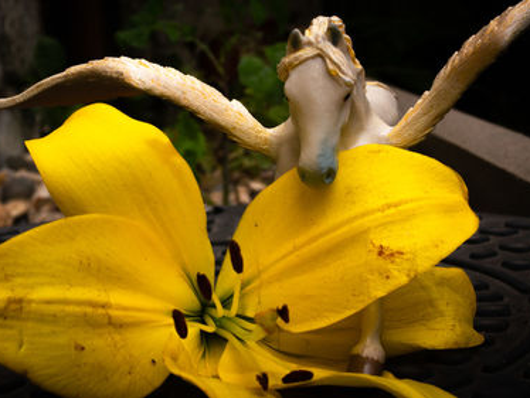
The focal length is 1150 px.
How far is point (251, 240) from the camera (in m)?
0.308
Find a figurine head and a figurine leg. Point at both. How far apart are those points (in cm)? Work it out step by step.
Figurine head: at (320, 94), depth ≈ 29.5 cm
Figurine leg: at (369, 343), depth ≈ 30.4 cm
Difference across the image ≈ 6.7 cm
Depth difference = 30.4 - 29.5 = 0.9 cm
Total distance = sqrt(difference across the image^2 + depth difference^2) = sqrt(6.7^2 + 0.9^2) = 6.8 cm
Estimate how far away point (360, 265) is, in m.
0.287
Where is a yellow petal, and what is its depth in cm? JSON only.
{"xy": [347, 235], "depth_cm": 29.3}
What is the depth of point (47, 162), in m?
0.303
